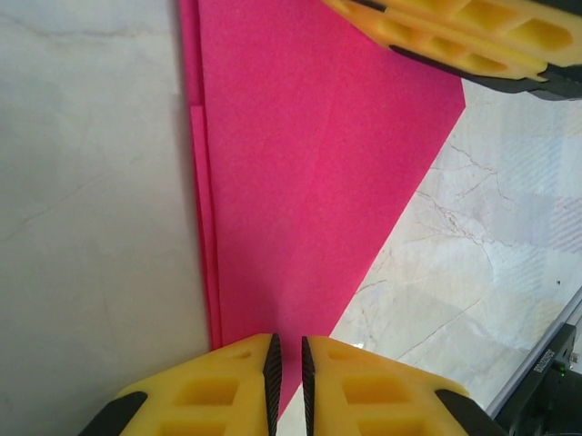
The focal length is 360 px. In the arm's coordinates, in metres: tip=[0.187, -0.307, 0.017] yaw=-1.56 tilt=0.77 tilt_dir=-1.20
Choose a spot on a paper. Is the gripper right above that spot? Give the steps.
Paper: pixel (328, 126)
Spot straight below the gripper: (280, 348)
Error right in the image ≈ 0.018 m
Error up in the image ≈ 0.058 m
Image right, in the arm's axes = (cos(yaw), sin(yaw)) = (cos(-1.56), sin(-1.56)) = (0.011, -1.000)
Image up, in the arm's axes = (-sin(yaw), cos(yaw)) = (1.000, 0.011)
Move = error right × image right + error up × image up = 0.018 × (0.011, -1.000) + 0.058 × (1.000, 0.011) = (0.058, -0.017) m
Goal = tip + move = (0.187, -0.307) + (0.058, -0.017) = (0.245, -0.324) m
Distance to move = √(0.058² + (-0.017)²) = 0.060 m
Lined up (within 0.02 m)? 0.060 ≥ 0.02, so no
